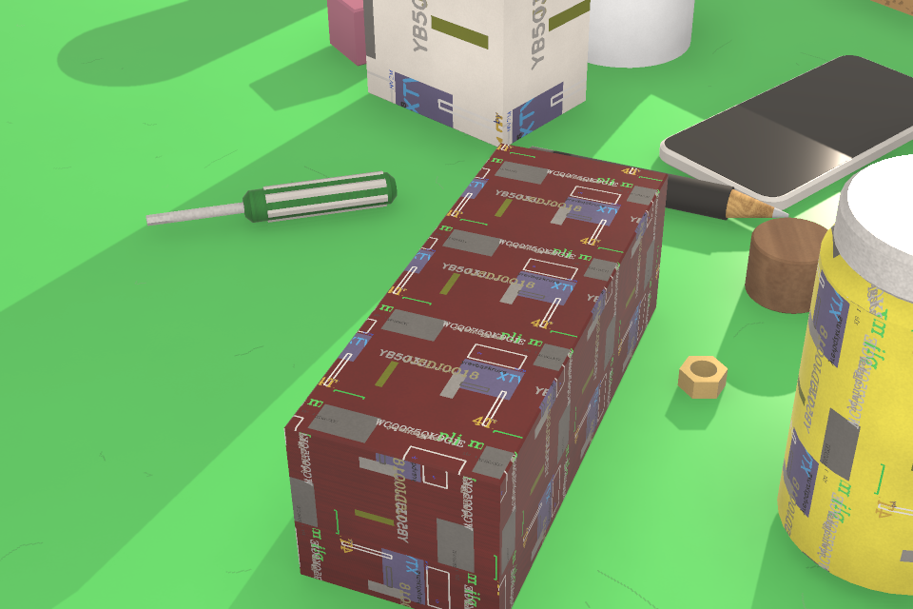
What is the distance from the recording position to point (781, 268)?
0.55 meters

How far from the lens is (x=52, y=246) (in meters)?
0.61

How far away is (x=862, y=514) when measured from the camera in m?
0.42

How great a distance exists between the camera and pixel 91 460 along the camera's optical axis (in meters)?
0.50

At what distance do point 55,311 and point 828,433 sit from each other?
0.32m

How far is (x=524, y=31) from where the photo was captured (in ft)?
2.14

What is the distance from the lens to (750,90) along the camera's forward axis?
2.383 feet

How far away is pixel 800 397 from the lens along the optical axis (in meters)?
0.43

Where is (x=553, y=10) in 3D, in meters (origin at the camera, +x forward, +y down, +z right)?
(0.664, -0.143, 0.047)

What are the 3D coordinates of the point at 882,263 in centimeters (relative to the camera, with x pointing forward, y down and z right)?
(37.7, -1.1, 11.8)

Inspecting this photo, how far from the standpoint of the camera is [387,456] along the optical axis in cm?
40.2

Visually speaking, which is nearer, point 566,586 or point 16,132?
point 566,586

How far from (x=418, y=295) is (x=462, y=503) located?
0.09m

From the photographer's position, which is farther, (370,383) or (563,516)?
(563,516)

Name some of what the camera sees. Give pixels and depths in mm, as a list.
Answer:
- nut (702,377): 518 mm
- box (477,384): 426 mm

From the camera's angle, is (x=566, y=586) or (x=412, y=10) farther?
(x=412, y=10)

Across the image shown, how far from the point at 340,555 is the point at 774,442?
169mm
